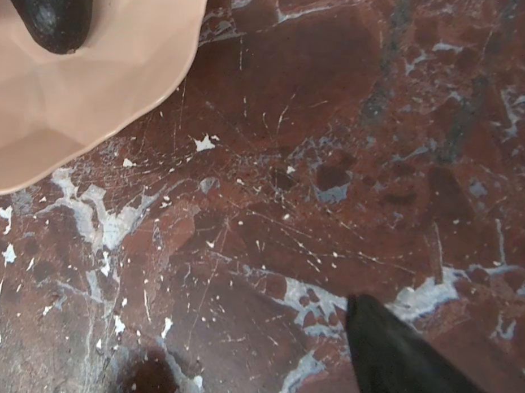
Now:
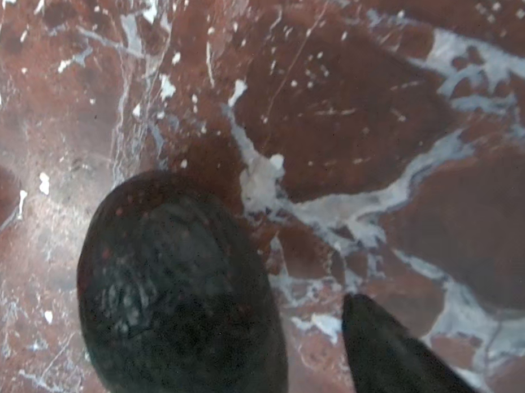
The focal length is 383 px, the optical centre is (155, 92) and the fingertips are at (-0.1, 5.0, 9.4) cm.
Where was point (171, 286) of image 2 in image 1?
out of view
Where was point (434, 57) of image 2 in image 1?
[288, 297]
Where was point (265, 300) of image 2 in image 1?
out of view
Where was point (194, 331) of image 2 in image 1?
out of view
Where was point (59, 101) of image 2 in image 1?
[43, 339]
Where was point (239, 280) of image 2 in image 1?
out of view
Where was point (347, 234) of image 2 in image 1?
out of view
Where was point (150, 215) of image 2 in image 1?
out of view
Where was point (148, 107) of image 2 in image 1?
[106, 341]
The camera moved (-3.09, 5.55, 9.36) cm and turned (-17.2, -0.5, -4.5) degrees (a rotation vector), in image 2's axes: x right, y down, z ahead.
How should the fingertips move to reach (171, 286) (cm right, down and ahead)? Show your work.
Match in image 1: out of view, so can't triangulate
Estimated depth ≈ 10.0 cm
Right of the camera ≈ 0.4 cm
Down from the camera ≈ 4.7 cm
From the fingertips = (right, down, depth) - fingertips = (0.4, 4.7, 10.0) - (-0.1, 5.0, 9.4) = (0.5, -0.3, 0.6) cm
Would the fingertips close on that exact spot? maybe
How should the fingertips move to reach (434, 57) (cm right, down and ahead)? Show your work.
Match in image 1: (288, 297)
Lens distortion: small
Without the rotation = (288, 297) rotated by (17.2, 0.5, 4.5) degrees = (267, 175)
Disparity in x = 267 - 434 = -167 px
Pixels from centre = 267 - 155 = 112 px
Depth = (focal length × move right - pixels from centre × move ahead) / disparity = (383 × (-3.09) - 112 × 9.36) / (-167) = (-1183.47 - 1048.32) / (-167) = -2231.79 / (-167) = 13.4 cm
Right of the camera = (x - centre x) × depth / focal length = (434 - 155) × 13.4 / 383 = 9.8 cm
Down from the camera = (y - centre y) × depth / focal length = (57 - 92) × 13.4 / 383 = -1.2 cm
From the fingertips = (right, down, depth) - fingertips = (9.8, -1.2, 13.4) - (-0.1, 5.0, 9.4) = (9.9, -6.2, 4.0) cm
Would the fingertips close on that exact spot? no
